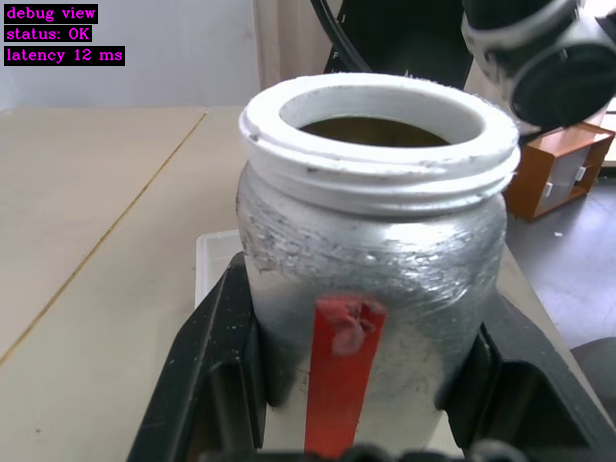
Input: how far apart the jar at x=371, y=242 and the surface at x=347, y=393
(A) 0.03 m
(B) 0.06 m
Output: A
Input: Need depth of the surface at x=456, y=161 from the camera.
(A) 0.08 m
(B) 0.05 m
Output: B
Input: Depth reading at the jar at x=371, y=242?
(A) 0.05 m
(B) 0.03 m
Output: A
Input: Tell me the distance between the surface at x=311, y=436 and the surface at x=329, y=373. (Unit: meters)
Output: 0.02 m
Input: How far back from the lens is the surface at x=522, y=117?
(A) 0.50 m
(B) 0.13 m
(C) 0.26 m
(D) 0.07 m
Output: C
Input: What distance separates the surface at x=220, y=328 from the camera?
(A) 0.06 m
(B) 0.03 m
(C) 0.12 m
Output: A
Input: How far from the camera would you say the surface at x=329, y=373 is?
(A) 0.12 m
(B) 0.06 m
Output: B
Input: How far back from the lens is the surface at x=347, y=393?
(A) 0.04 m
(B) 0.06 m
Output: B
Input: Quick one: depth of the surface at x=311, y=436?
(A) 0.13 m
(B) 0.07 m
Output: B
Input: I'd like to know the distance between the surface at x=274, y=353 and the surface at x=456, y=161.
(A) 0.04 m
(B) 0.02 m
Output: A
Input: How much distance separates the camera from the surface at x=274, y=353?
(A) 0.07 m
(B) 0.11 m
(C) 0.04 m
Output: A
